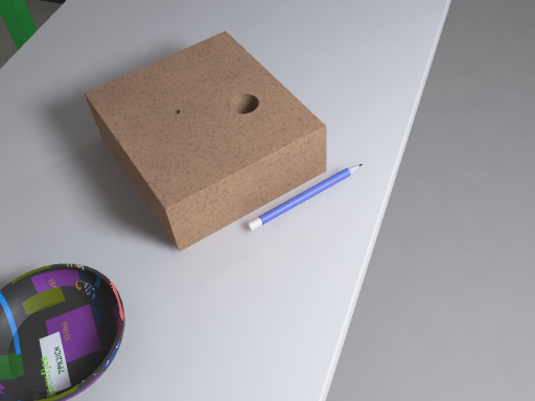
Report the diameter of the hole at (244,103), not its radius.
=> Roughly 2.9 cm
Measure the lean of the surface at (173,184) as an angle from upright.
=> Roughly 90°
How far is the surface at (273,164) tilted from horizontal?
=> Roughly 90°
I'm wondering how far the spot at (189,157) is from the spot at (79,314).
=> Roughly 17.3 cm
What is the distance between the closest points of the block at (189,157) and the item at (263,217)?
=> Roughly 1.3 cm
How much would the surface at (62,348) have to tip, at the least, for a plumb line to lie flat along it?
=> Roughly 90°
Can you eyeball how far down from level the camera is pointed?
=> Roughly 51°
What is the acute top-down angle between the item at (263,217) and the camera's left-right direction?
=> Roughly 33°
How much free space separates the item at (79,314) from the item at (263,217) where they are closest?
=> Roughly 13.7 cm
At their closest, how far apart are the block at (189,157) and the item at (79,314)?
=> Roughly 7.0 cm
